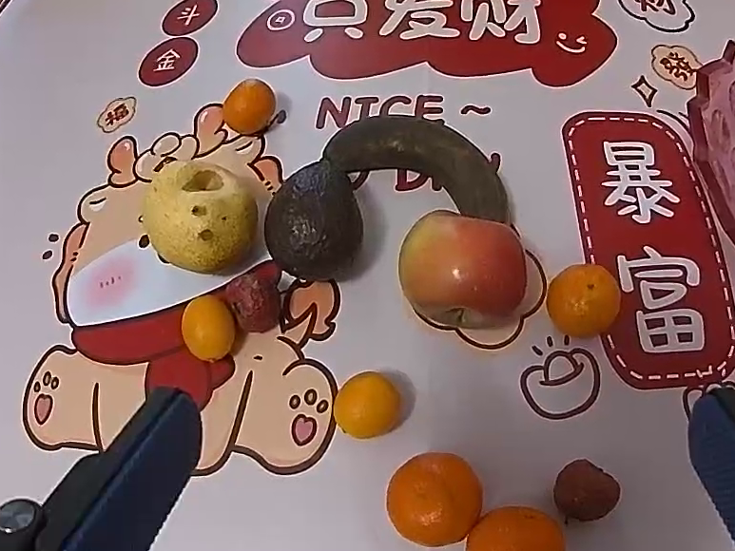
Q: If the lens is focused on the dark curved fruit at 424,155, should I tell the photographer to turn the focus nearer or farther to sharpen the lychee?
[A] nearer
[B] farther
A: [A] nearer
Q: If the avocado drifted to the left in the image, would it gain clearance from the apple?
[A] yes
[B] no
A: [A] yes
Q: Viewing this photo upside down, on which side of the avocado does the apple appear: right or left?
[A] left
[B] right
A: [A] left
Q: Using the usual image convention with the origin at the top-left corner, which has a greater row index: the apple or the dark curved fruit at 424,155?
[A] the dark curved fruit
[B] the apple
A: [B] the apple
Q: If this photo were rotated 90 degrees counterclockwise, would the dark curved fruit at 424,155 be below or above the lychee?
[A] above
[B] below
A: [B] below
Q: Printed on a clear overhead transparency and flipped over, which side of the lychee would the dark curved fruit at 424,155 show up on, left or right?
[A] left
[B] right
A: [B] right
